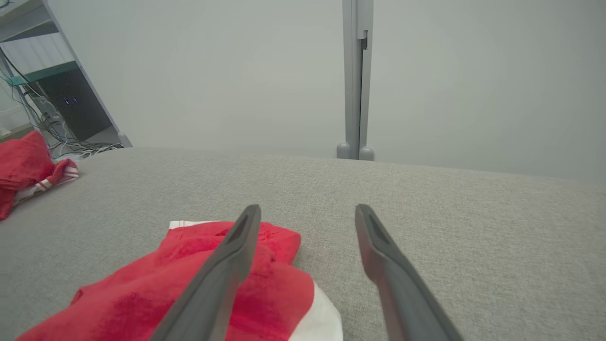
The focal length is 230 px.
Prompt: How far does the spot at (x=406, y=202) lie from the point of view of this shot? Use a full sentence.
Response: Seen from the camera, the spot at (x=406, y=202) lies at a depth of 24.9cm.

Prompt: How far off is the spot at (x=274, y=40) from the spot at (x=382, y=130)? Use a full sentence.
Response: The segment joining the spot at (x=382, y=130) and the spot at (x=274, y=40) has a length of 33.9cm.

Prompt: Depth ordering question: the spot at (x=170, y=137) in front of the spot at (x=382, y=130) relative to the camera? Write 1 for yes and 0 for no.
Response: 0

Prompt: please estimate depth for the spot at (x=274, y=40)
Use a full sentence.
Response: The camera is separated from the spot at (x=274, y=40) by 55.3cm.

Prompt: What is the depth value of the spot at (x=181, y=192)? Use a full sentence.
Response: Along the camera's viewing axis, the spot at (x=181, y=192) is 31.1cm out.

